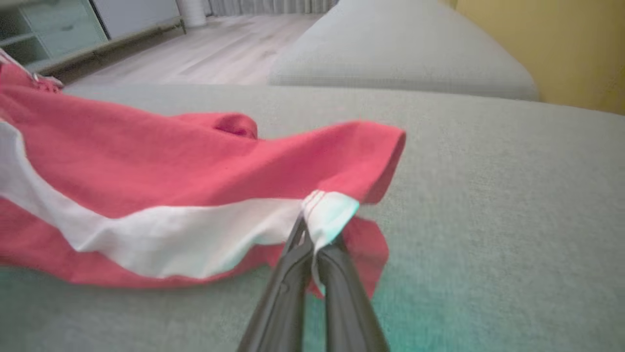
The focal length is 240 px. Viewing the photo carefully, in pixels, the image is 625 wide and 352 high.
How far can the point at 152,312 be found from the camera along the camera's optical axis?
0.118m

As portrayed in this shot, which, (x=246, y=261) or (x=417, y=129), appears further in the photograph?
(x=417, y=129)

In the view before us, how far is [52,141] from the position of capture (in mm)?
146

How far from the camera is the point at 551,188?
0.163m

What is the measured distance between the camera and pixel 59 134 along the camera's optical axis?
0.148m

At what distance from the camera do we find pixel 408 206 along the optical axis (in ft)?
0.508

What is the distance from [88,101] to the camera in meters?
0.149

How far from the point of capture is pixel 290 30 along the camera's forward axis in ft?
7.736

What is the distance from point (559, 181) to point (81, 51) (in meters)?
2.551

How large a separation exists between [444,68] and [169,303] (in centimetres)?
53.6

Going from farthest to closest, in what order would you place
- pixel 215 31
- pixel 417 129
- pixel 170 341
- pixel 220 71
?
pixel 215 31 > pixel 220 71 > pixel 417 129 > pixel 170 341

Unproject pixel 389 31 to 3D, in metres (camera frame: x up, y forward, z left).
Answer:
(0.399, 0.573, -0.185)

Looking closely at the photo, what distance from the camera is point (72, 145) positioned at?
0.480 ft

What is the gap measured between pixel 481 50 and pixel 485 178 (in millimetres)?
493

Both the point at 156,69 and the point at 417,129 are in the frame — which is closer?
the point at 417,129

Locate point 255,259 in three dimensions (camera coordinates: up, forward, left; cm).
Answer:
(-3.3, 12.4, 3.0)

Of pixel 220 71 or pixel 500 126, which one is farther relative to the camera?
pixel 220 71

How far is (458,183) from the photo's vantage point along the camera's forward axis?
0.551 ft

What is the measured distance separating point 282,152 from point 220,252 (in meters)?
0.057

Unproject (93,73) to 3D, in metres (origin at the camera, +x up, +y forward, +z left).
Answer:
(0.916, 1.723, 1.643)

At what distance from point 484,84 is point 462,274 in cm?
44.6

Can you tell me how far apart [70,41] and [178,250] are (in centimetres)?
240.4

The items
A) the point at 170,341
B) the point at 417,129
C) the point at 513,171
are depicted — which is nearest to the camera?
the point at 170,341
